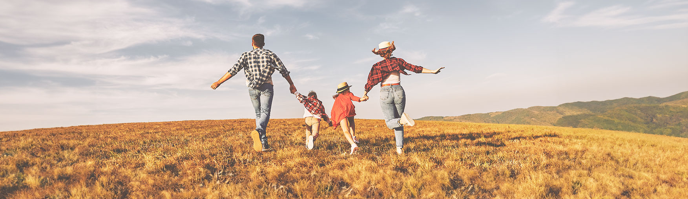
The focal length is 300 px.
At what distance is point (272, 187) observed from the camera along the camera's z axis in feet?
15.9

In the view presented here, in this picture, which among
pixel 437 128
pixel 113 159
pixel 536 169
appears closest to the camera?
pixel 536 169

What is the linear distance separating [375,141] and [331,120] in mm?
2252

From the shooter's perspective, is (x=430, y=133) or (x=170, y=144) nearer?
(x=170, y=144)

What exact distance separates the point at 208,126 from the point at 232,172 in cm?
1145

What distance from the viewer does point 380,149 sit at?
7.69 metres

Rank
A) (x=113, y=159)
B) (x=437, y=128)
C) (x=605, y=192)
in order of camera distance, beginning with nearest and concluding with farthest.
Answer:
(x=605, y=192), (x=113, y=159), (x=437, y=128)

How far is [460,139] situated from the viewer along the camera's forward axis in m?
9.76

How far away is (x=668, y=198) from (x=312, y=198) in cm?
539

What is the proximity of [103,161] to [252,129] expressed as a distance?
741 centimetres

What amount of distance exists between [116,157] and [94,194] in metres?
2.96

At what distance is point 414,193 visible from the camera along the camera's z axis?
15.2ft

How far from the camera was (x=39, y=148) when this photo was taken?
8.74 metres

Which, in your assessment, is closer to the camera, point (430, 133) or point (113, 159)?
point (113, 159)

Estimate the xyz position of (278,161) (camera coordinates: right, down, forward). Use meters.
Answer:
(-1.32, 1.25, 6.09)

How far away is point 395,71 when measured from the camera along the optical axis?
6.69 metres

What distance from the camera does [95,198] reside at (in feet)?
15.0

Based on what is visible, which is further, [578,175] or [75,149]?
[75,149]

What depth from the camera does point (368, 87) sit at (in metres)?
6.95

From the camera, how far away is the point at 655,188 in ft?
16.6

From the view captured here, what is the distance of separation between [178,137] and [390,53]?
28.1ft

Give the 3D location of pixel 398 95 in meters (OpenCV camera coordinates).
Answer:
(1.19, -0.08, 6.60)

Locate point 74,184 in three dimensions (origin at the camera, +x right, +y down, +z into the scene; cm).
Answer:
(-459, 145, 511)
